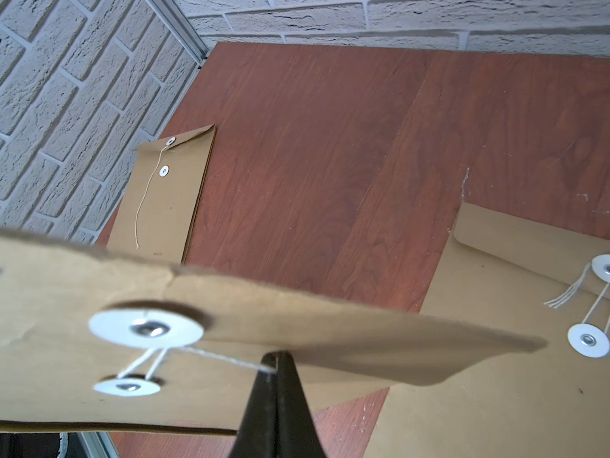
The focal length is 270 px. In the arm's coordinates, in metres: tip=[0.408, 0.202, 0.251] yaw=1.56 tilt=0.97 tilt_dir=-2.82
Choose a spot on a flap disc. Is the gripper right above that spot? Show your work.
Flap disc: pixel (147, 327)
Spot straight below the gripper: (308, 368)
Error right in the image ≈ -0.018 m
Error up in the image ≈ 0.011 m
Image right, in the arm's axes = (cos(yaw), sin(yaw)) = (cos(1.56), sin(1.56)) = (0.011, 1.000)
Image up, in the arm's axes = (-sin(yaw), cos(yaw)) = (-1.000, 0.011)
Move = error right * image right + error up * image up = -0.018 * (0.011, 1.000) + 0.011 * (-1.000, 0.011) = (-0.011, -0.018) m
Goal = tip + move = (0.408, 0.202) + (-0.011, -0.018) = (0.397, 0.184) m
Distance to move = sqrt((-0.011)^2 + (-0.018)^2) = 0.021 m
Lined up (within 0.02 m)? 0.021 >= 0.02, so no
